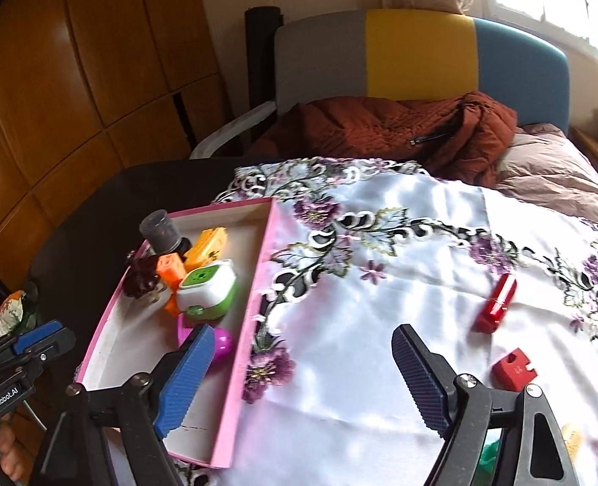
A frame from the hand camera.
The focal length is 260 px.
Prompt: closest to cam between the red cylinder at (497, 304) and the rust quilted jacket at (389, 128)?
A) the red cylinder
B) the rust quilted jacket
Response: A) the red cylinder

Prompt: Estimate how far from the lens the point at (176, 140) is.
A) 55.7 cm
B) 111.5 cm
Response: B) 111.5 cm

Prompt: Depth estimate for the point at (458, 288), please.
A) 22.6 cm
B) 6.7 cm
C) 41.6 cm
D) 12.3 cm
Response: A) 22.6 cm

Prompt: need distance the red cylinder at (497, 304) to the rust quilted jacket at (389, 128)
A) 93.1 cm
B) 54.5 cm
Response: B) 54.5 cm

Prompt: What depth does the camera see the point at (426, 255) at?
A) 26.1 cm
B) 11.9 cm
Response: A) 26.1 cm

